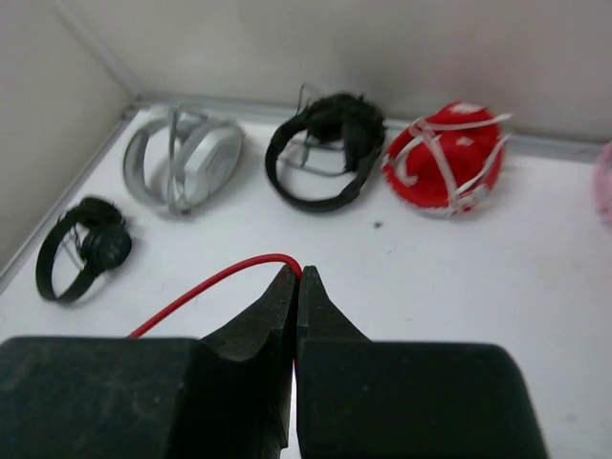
Let's figure out how wide the red headband at (453, 147) is. In millimeters, please. -> Best guess: 143 mm.
Using depth, how far is the grey headset at (215, 167) from the red headband at (453, 147), in millimeters? -> Looks like 322 mm.
Order the red headband at (453, 147) and the grey headset at (215, 167) by distance to the camera: which is closest? -> The nearer one is the red headband.
